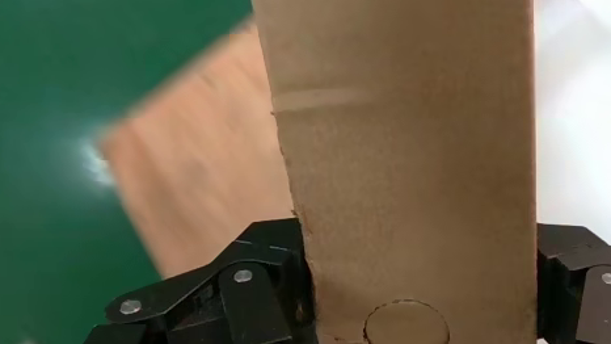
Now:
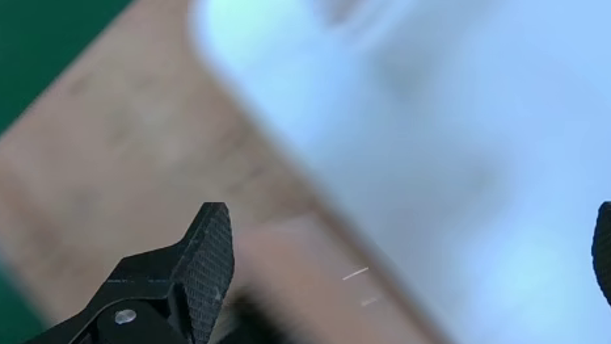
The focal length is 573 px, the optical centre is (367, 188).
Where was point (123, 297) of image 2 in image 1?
on the gripper
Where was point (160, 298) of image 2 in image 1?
on the gripper
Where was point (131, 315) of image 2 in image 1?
on the gripper
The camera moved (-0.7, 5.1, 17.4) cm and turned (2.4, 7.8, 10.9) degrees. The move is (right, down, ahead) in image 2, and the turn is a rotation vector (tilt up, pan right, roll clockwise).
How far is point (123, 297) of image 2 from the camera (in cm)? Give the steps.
Same point in image 1: it moves with the camera, so can't triangulate
Depth by eye ~ 11.4 cm
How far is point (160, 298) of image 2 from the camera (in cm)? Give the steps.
Same point in image 1: it moves with the camera, so can't triangulate
Depth by eye ~ 11.4 cm
